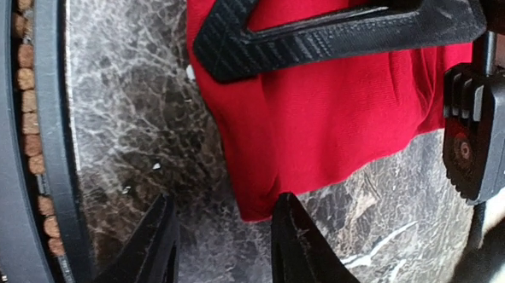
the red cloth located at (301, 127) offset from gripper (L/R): right by 2.7 cm
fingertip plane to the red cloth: 3.4 cm
